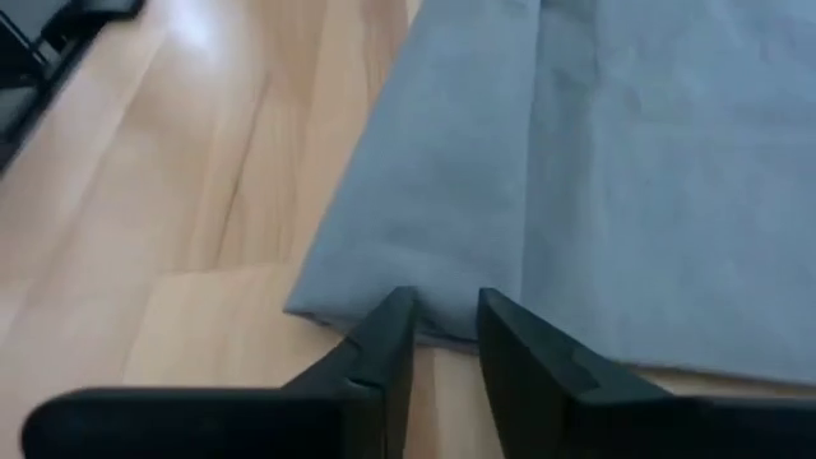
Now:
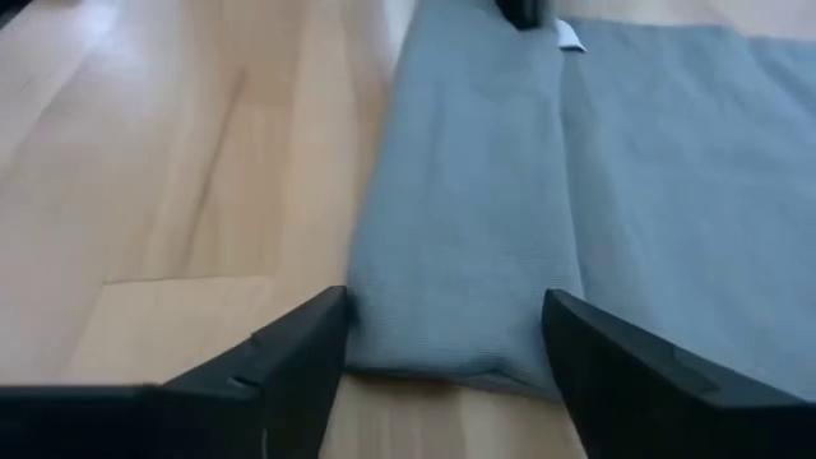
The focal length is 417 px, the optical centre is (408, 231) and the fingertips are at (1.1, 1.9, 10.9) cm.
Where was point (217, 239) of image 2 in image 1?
[243, 232]
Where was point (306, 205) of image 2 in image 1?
[316, 197]
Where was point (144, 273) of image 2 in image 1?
[187, 265]
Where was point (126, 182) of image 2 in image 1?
[176, 185]
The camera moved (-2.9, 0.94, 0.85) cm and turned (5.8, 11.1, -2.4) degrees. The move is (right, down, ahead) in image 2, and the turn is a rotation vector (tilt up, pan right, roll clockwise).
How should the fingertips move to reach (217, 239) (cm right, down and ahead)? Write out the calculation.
Same point in image 1: (243, 232)
Lens distortion: small
Without the rotation = (243, 232) rotated by (-5.8, -11.1, 2.4) degrees = (138, 267)
Disparity in x = 138 − 217 = -79 px
Pixels from centre = 138 − 408 = -270 px
Depth = (focal length × move right − pixels from centre × move ahead) ÷ disparity = (417 × (-2.9) − (-270) × 0.85) ÷ (-79) = (-1209.3 − (-229.5)) ÷ (-79) = -979.8 ÷ (-79) = 12.4 cm
Right of the camera = (x − centre x) × depth ÷ focal length = (217 − 408) × 12.4 ÷ 417 = -5.7 cm
Down from the camera = (y − centre y) × depth ÷ focal length = (239 − 231) × 12.4 ÷ 417 = 0.2 cm
From the fingertips = (right, down, depth) − fingertips = (-5.7, 0.2, 12.4) − (1.1, 1.9, 10.9) = (-6.8, -1.7, 1.5) cm
Would the fingertips close on that exact spot? no
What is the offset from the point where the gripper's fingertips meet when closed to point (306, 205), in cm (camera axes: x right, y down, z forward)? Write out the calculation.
Same point in image 1: (316, 197)
Lens distortion: small
Without the rotation = (316, 197) rotated by (-5.8, -11.1, 2.4) degrees = (228, 233)
Disparity in x = 228 − 306 = -78 px
Pixels from centre = 228 − 408 = -180 px
Depth = (focal length × move right − pixels from centre × move ahead) ÷ disparity = (417 × (-2.9) − (-180) × 0.85) ÷ (-78) = (-1209.3 − (-153)) ÷ (-78) = -1056.3 ÷ (-78) = 13.5 cm
Right of the camera = (x − centre x) × depth ÷ focal length = (306 − 408) × 13.5 ÷ 417 = -3.3 cm
Down from the camera = (y − centre y) × depth ÷ focal length = (205 − 231) × 13.5 ÷ 417 = -0.8 cm
From the fingertips = (right, down, depth) − fingertips = (-3.3, -0.8, 13.5) − (1.1, 1.9, 10.9) = (-4.4, -2.7, 2.6) cm
Would the fingertips close on that exact spot? no
